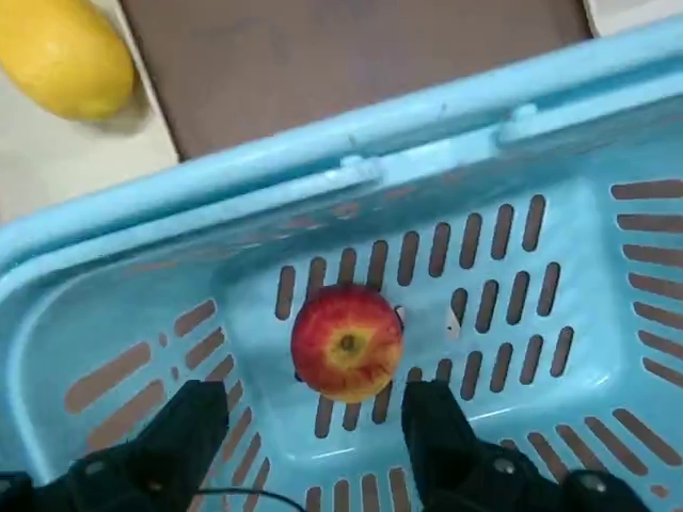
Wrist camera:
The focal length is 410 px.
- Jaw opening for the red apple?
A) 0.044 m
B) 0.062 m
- B
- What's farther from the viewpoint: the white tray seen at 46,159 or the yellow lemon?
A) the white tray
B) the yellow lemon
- A
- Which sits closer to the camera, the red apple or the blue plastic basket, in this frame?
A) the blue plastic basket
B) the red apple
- B
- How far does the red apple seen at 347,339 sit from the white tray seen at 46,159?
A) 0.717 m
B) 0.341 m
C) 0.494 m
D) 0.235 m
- D
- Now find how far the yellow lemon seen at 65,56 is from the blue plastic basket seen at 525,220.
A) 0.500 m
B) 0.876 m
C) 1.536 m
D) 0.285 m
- D
